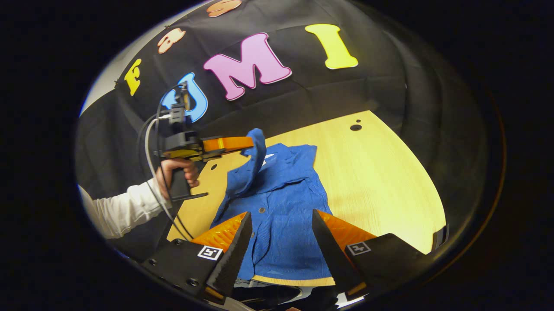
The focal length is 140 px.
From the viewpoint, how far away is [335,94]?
0.549 metres

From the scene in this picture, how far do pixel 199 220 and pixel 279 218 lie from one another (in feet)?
1.320

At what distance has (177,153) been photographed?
166 mm

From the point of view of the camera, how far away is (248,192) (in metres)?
0.495

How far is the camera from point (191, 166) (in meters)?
0.195

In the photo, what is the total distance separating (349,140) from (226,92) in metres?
0.617

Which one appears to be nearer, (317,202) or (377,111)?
(317,202)

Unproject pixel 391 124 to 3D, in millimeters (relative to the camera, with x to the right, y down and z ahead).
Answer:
(701, -243, 619)

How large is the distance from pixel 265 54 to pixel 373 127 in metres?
0.579

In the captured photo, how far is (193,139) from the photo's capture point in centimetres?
15.6

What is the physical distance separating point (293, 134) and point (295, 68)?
0.383 metres

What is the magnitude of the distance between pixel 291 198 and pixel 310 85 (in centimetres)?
53.5

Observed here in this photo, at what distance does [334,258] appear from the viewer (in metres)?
0.069

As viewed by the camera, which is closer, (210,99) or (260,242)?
(260,242)

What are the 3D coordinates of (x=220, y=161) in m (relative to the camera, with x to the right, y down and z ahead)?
(-0.383, 0.016, 0.871)

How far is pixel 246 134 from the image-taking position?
795mm

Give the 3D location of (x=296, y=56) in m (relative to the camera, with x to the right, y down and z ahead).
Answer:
(0.078, -0.486, 0.421)

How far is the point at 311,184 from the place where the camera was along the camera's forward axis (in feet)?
1.309

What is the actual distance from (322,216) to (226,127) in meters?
0.774

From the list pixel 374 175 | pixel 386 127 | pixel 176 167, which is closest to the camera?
pixel 176 167

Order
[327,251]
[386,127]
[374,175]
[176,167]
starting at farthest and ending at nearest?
[386,127] > [374,175] > [176,167] > [327,251]

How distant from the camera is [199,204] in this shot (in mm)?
581

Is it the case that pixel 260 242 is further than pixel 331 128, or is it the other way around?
pixel 331 128
